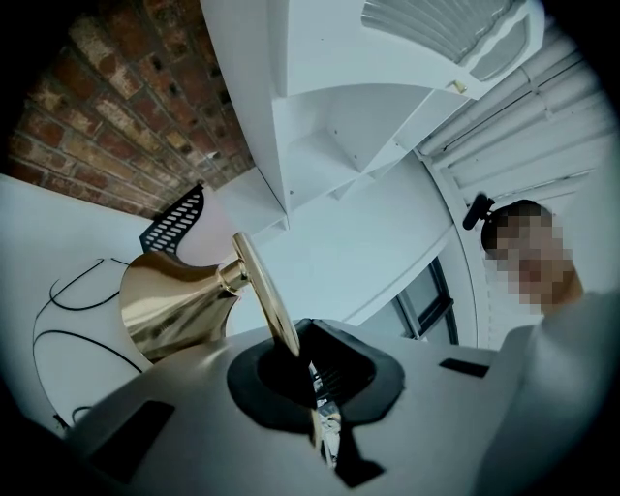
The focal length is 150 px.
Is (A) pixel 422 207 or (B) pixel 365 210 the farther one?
(A) pixel 422 207

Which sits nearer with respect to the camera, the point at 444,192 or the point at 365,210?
the point at 365,210

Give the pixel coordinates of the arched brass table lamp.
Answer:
(259, 286)

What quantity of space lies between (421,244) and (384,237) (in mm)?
431

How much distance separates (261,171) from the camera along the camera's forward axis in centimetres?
46.8

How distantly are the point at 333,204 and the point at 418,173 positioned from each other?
1021 millimetres

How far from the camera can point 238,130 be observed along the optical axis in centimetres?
37.4

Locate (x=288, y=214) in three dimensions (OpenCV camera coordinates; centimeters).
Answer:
(-8.0, -10.9, 48.6)

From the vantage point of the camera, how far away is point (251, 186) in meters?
0.472

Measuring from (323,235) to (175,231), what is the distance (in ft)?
2.406

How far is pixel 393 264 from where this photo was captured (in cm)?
102.3

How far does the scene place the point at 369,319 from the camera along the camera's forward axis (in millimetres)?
1304

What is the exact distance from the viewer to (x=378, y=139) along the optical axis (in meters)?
0.346

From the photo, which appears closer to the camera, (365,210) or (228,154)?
(228,154)

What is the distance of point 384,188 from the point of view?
3.344 ft

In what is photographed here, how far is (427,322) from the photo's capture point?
1.424 meters

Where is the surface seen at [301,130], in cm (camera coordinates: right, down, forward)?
(-3.6, -42.2, 44.7)

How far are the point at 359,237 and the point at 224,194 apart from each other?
0.821 m
